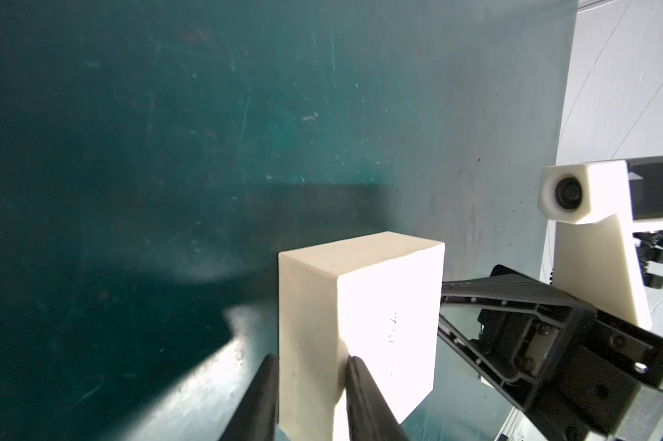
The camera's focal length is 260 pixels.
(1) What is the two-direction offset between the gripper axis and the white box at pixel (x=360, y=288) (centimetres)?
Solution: Move 1.7 centimetres to the right and 2.6 centimetres up.
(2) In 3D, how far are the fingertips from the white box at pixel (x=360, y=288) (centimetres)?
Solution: 3.3 centimetres in a straight line.
